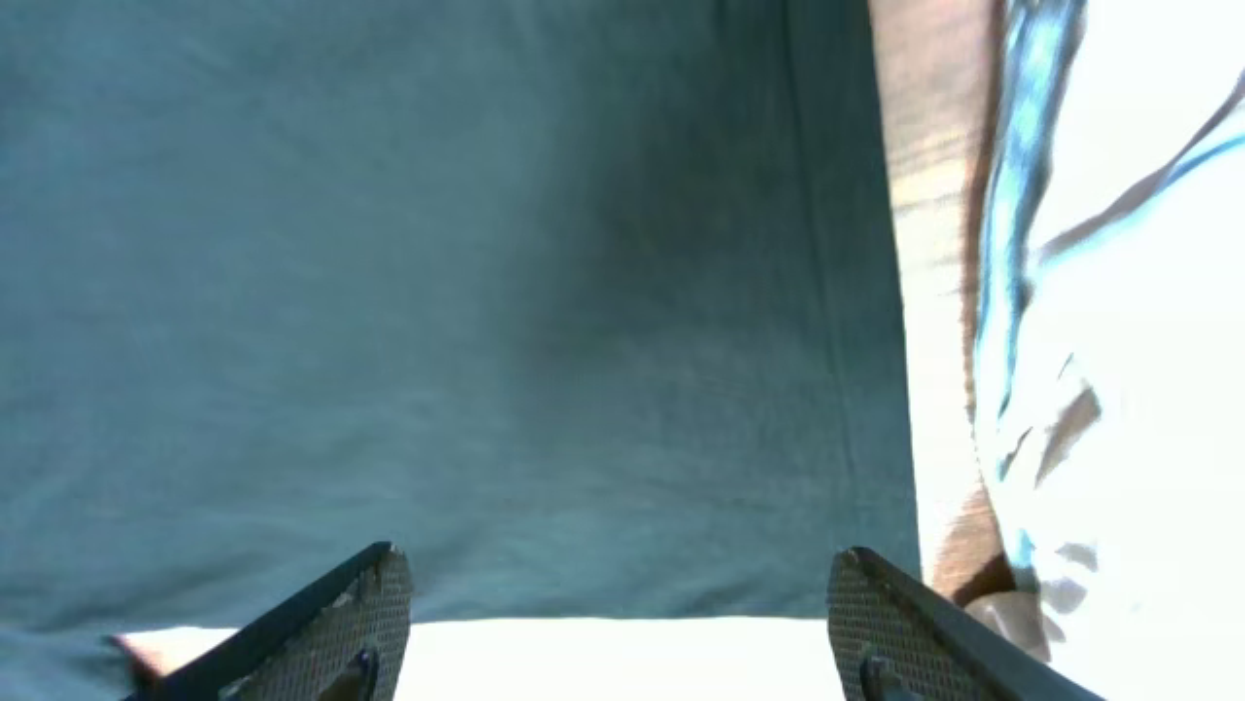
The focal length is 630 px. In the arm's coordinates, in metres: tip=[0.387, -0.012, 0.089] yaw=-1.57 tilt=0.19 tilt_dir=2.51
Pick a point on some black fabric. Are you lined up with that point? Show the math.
Black fabric: pixel (452, 289)
Spot straight below the gripper: (658, 283)
Error right in the picture ≈ -0.061 m
Error up in the picture ≈ -0.006 m
Picture right, in the arm's axes = (cos(yaw), sin(yaw)) = (cos(-1.57), sin(-1.57)) = (0.001, -1.000)
Picture up, in the arm's axes = (-sin(yaw), cos(yaw)) = (1.000, 0.001)
Move = error right · picture right + error up · picture up = -0.061 · (0.001, -1.000) + (-0.006) · (1.000, 0.001) = (-0.006, 0.061) m
Goal = tip + move = (0.387, -0.012) + (-0.006, 0.061) = (0.381, 0.049) m
Length of the move = √((-0.006)² + 0.061²) = 0.061 m
Lined up (within 0.02 m)? 0.061 ≥ 0.02, so no
